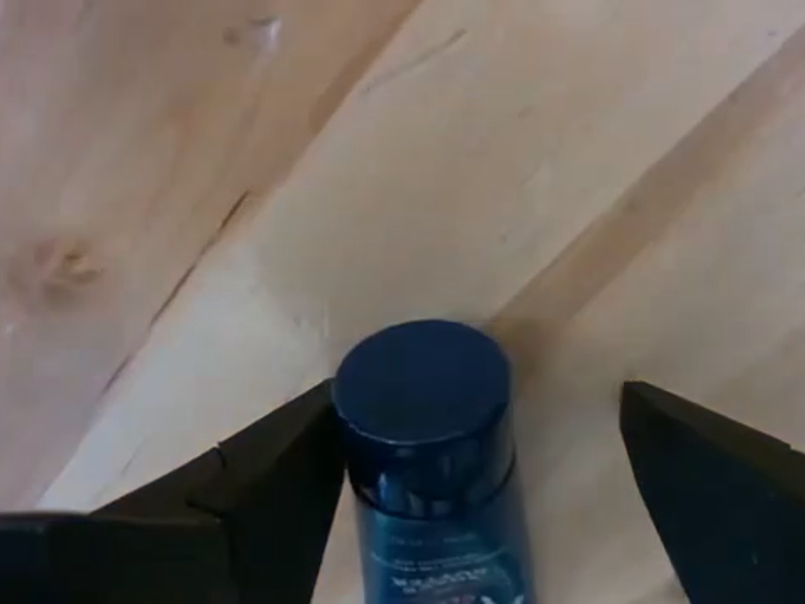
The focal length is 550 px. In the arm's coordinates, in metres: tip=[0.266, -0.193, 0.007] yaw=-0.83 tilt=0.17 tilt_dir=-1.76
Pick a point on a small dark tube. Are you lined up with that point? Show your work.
Small dark tube: at (431, 453)
Going straight down, the gripper lands at: (487, 402)
Gap right in the image ≈ -0.014 m
Gap up in the image ≈ 0.009 m, after correcting for the viewing angle (in raw pixels, the point is below the landing spot)
Image right, in the arm's axes = (cos(yaw), sin(yaw)) = (cos(-0.83), sin(-0.83)) = (0.675, -0.738)
Image up, in the arm's axes = (-sin(yaw), cos(yaw)) = (0.738, 0.675)
Move = gap right · image right + gap up · image up = -0.014 · (0.675, -0.738) + 0.009 · (0.738, 0.675) = (-0.003, 0.016) m
Target = tip + move = (0.266, -0.193) + (-0.003, 0.016) = (0.263, -0.177) m
Length of the move = √((-0.003)² + 0.016²) = 0.016 m
Lined up (within 0.02 m)? 0.016 < 0.02, so yes
